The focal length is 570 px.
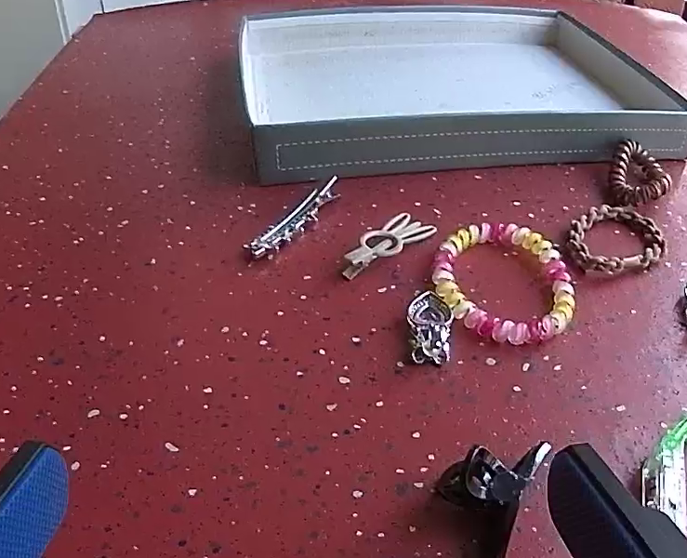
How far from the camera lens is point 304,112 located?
0.364 metres

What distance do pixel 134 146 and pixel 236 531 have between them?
0.263m

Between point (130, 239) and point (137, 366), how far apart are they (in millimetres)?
85

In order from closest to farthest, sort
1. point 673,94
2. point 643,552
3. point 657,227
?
1. point 643,552
2. point 657,227
3. point 673,94

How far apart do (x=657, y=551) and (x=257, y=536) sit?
0.411ft

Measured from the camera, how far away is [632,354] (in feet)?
0.711

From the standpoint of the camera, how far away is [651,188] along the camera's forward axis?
0.279m

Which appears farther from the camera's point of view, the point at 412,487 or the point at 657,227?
the point at 657,227

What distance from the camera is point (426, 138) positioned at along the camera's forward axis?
298mm

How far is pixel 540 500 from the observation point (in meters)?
0.171

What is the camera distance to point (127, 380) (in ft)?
0.684

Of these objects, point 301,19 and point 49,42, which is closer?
point 301,19

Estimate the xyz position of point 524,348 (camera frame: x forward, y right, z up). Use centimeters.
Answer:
(22.0, 7.3, -2.7)

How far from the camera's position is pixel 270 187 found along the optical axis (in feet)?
0.996

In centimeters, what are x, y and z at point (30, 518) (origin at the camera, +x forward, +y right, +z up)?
(8.7, -5.6, -4.4)

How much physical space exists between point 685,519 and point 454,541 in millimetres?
85

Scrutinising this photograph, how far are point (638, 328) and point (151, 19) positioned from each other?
1.829 ft

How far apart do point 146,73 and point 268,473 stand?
1.233 ft

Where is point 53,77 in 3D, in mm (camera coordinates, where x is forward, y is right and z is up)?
(449, -260, 184)

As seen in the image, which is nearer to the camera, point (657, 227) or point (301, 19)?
point (657, 227)

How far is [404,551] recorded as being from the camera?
161 millimetres

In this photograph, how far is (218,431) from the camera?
0.633 ft

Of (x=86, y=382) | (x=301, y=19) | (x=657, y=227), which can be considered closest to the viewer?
(x=86, y=382)
